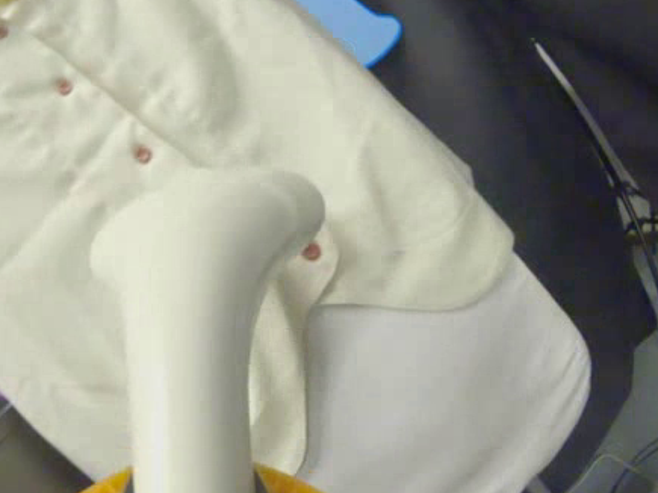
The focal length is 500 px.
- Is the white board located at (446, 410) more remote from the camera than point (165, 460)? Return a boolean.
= true
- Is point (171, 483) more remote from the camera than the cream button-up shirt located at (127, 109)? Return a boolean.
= false
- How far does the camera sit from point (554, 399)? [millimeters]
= 376
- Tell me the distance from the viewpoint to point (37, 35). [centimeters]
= 33.4
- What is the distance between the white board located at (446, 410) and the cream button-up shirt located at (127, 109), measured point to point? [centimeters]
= 36.0
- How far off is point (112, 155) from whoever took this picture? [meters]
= 0.338
